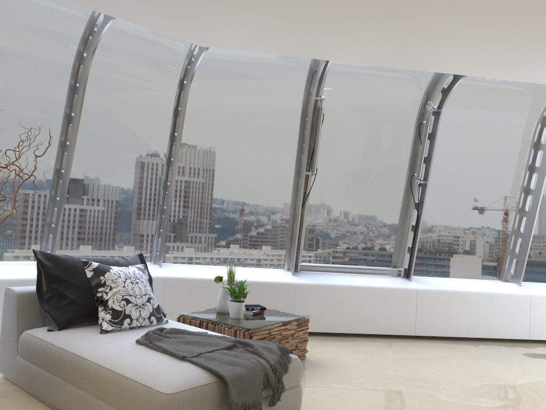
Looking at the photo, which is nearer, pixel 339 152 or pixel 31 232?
pixel 31 232

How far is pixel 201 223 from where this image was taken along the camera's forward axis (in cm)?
594

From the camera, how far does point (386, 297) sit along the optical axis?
230 inches

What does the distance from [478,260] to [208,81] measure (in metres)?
4.30

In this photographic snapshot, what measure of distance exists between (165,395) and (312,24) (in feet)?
9.46

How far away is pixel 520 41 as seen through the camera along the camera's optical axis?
383 cm

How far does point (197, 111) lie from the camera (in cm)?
560

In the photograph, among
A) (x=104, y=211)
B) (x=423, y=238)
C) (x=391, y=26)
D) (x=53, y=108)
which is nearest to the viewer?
(x=391, y=26)

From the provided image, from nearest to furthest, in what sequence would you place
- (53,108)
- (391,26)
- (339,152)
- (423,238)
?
1. (391,26)
2. (53,108)
3. (339,152)
4. (423,238)

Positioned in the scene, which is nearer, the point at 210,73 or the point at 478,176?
the point at 210,73

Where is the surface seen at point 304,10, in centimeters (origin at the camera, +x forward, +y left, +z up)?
(352, -23, 145)

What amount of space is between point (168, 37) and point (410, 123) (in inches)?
121

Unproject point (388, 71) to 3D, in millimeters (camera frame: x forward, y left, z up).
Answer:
(5449, -1330, 1539)

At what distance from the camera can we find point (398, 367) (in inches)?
181

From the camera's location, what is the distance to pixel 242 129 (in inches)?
225

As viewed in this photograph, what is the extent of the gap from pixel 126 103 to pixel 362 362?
369 cm

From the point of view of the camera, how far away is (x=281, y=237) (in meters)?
6.09

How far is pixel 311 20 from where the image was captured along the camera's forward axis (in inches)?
145

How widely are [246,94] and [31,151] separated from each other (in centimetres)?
240

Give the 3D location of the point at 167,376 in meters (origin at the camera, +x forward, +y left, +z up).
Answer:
(2.55, 0.57, -0.93)

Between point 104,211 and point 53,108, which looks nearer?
point 53,108

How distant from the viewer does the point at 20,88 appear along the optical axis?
4.54 m

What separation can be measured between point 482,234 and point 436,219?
71 centimetres
